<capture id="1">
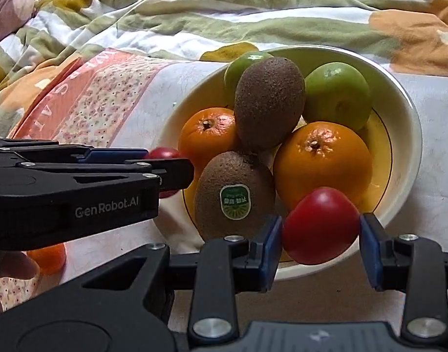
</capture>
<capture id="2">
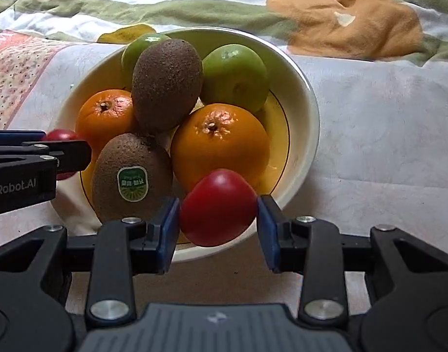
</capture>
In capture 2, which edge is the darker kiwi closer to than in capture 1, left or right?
Left
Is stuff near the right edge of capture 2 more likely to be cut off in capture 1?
Yes
